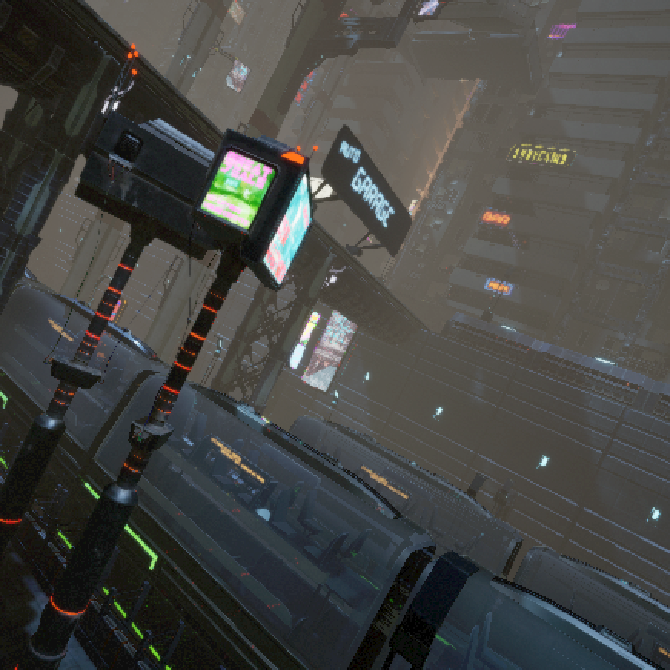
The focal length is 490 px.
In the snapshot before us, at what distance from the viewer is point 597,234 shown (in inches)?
1744

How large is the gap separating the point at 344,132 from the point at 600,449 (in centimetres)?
2264

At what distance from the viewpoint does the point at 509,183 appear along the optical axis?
45.6 metres

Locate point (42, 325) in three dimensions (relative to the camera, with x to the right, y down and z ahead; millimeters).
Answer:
(-11448, -396, 18032)

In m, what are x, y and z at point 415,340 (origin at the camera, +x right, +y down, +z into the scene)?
(5.47, 0.37, 35.45)

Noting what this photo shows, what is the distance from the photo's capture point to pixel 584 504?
28.9 m

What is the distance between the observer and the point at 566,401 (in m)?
30.3

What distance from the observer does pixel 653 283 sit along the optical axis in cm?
4023

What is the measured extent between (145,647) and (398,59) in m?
62.4

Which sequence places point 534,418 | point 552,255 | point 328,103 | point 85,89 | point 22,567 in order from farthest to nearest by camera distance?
point 328,103 → point 552,255 → point 534,418 → point 85,89 → point 22,567

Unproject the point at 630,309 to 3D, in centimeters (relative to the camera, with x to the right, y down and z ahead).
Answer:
(2384, -209, 4312)

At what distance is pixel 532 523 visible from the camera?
29355 mm

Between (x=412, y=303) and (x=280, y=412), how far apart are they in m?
18.8

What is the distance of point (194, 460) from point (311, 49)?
28253 millimetres

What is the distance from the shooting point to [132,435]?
6969 mm

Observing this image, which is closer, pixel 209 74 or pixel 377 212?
pixel 377 212

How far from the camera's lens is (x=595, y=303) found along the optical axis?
43.0 metres

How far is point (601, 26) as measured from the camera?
46.2m

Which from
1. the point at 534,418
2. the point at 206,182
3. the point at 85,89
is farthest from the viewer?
the point at 534,418

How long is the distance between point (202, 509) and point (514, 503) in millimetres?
22763

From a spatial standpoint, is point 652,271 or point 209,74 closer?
point 652,271

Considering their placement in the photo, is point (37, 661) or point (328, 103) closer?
point (37, 661)

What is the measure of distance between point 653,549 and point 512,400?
9833 millimetres
